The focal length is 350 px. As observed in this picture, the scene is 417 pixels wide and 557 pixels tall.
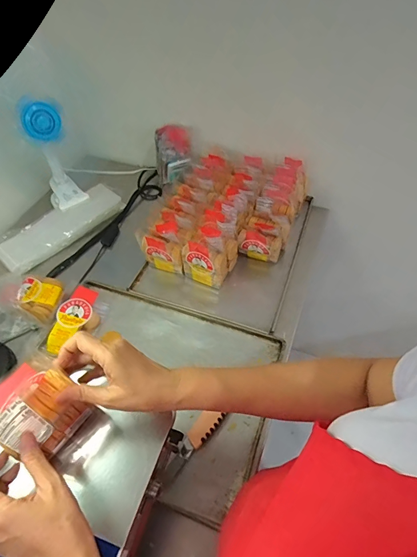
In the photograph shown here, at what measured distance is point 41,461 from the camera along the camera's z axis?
32.8 centimetres

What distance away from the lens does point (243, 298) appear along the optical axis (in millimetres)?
742

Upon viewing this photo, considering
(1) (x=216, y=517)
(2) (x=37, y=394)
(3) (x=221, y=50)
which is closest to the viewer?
(2) (x=37, y=394)

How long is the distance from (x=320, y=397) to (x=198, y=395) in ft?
0.423

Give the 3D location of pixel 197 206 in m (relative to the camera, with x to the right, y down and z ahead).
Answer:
(-0.024, -0.163, 0.796)

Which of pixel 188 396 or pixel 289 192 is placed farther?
pixel 289 192

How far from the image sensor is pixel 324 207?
909mm

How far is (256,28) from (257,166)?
0.270m

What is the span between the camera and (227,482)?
0.527 m

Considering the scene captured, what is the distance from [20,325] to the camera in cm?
67.5

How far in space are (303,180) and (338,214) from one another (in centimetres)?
14.6

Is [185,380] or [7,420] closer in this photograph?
[7,420]

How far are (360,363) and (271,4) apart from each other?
559mm

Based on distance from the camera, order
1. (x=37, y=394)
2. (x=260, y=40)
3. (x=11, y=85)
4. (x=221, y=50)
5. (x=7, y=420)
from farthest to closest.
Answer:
(x=11, y=85), (x=221, y=50), (x=260, y=40), (x=37, y=394), (x=7, y=420)

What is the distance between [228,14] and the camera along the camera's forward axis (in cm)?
66.7

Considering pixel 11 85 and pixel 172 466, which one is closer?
pixel 172 466

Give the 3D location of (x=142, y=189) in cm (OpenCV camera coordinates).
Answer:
(-17.9, -24.1, 96.0)

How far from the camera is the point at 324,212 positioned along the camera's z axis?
90.9 cm

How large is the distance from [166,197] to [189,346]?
33.5cm

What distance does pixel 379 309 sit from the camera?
3.662 ft

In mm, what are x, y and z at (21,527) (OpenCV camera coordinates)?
(-154, 205, 291)

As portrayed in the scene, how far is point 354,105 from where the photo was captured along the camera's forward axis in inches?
21.05

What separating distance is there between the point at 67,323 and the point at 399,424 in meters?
0.577
